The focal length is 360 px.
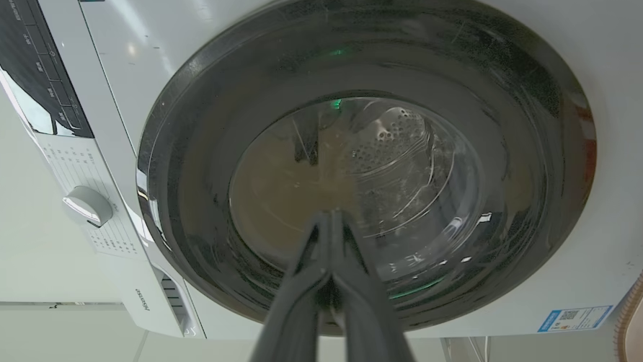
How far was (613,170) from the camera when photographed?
0.425m

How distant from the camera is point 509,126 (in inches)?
13.75

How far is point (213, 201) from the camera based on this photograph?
410 millimetres

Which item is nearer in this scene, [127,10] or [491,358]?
[127,10]

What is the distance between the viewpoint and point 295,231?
501 mm

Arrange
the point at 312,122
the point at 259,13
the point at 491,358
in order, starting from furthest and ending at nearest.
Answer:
the point at 491,358, the point at 312,122, the point at 259,13

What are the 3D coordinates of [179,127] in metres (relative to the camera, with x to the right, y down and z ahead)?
(-0.132, -0.049, 0.335)

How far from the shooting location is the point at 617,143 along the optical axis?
405 mm

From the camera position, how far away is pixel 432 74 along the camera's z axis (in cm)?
31.6

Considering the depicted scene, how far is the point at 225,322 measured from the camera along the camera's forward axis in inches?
22.38

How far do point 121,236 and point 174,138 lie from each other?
0.760ft

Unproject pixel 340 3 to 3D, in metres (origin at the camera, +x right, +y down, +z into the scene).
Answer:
(0.015, -0.138, 0.284)

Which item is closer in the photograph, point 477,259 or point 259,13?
point 259,13

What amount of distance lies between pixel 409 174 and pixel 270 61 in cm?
24.6

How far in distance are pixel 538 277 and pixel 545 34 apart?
1.183 feet

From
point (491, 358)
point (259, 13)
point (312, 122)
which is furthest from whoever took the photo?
point (491, 358)

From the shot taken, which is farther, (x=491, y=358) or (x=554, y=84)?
(x=491, y=358)

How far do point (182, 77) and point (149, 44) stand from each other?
0.073m

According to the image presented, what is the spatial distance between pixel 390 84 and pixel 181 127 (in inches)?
7.73

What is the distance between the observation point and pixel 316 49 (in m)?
0.297

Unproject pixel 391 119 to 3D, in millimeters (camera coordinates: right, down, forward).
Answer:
(82, -72, 421)

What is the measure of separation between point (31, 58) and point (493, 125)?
47.2 cm

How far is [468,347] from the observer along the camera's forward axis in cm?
130.8
